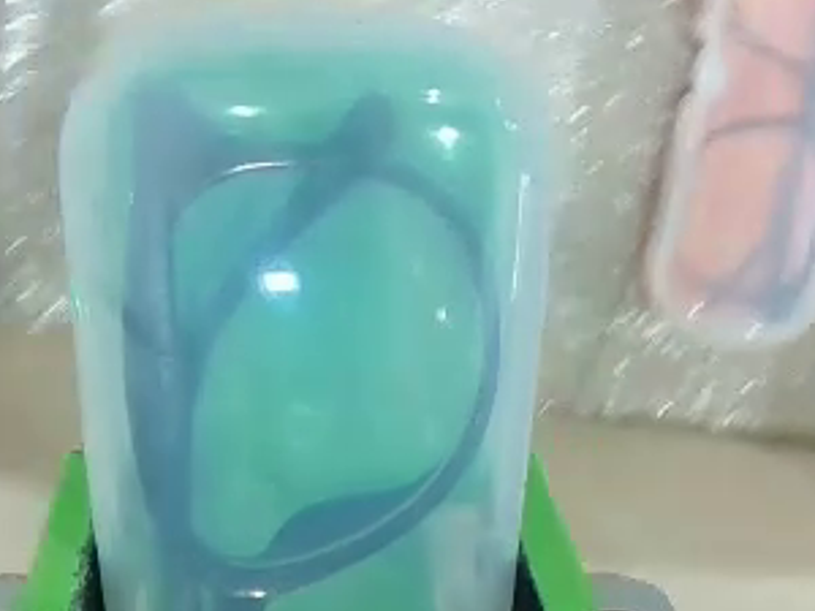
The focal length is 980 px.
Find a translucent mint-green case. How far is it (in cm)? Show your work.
Pixel: (305, 210)
Edges: (89, 447), (528, 427)
Apparent size = √((528 − 89)² + (447 − 427)²) = 439 px
Physical size ≈ 5.4 cm
Distance = focal length × physical size / apparent size = 980 × 5.4 / 439 = 12.1 cm
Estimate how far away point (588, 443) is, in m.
0.306
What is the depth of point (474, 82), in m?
0.111
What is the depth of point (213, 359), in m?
0.113
